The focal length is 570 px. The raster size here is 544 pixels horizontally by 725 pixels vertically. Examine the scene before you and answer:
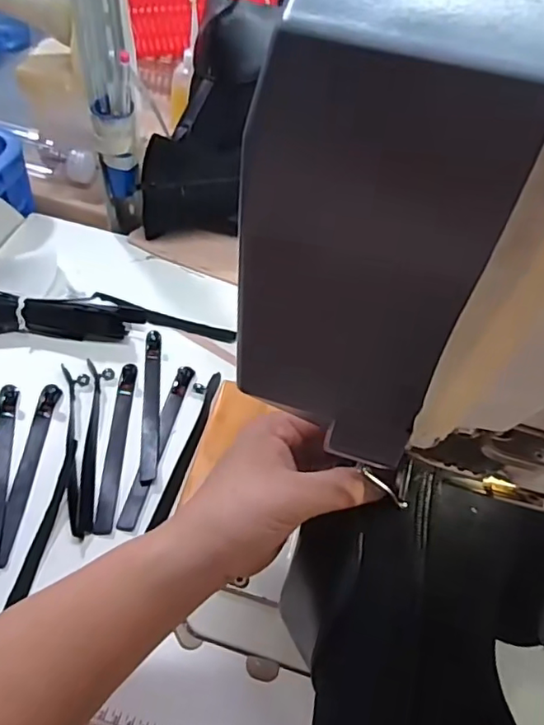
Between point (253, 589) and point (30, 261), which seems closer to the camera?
point (253, 589)

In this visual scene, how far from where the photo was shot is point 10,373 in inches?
21.37

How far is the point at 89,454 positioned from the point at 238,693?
233 mm

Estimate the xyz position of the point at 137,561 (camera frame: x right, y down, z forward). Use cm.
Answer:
(-7.1, 10.5, 28.7)

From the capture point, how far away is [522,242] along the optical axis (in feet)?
0.355

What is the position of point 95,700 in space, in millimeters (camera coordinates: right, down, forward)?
(-102, 196, 307)

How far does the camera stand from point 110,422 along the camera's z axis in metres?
0.523

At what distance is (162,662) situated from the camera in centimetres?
39.3

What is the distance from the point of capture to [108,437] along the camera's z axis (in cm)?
51.2

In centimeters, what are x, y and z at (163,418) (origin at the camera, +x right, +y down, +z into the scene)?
(-10.4, 5.6, 53.4)

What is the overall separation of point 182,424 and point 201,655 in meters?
0.207

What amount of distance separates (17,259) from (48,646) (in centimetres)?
44.3

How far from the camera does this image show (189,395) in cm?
55.6

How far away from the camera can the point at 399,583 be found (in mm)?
263

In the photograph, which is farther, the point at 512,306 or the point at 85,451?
the point at 85,451

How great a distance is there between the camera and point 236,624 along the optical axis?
0.414 metres

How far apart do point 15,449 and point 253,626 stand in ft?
0.856

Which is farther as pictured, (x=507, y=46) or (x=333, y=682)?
(x=333, y=682)

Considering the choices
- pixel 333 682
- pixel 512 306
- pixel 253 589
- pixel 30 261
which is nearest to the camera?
pixel 512 306

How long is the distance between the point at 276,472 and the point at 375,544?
0.196 ft

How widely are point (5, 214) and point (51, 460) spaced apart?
0.318 meters

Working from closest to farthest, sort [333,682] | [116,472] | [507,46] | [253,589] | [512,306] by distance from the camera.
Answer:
[507,46]
[512,306]
[333,682]
[253,589]
[116,472]

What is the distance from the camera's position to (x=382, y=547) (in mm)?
272
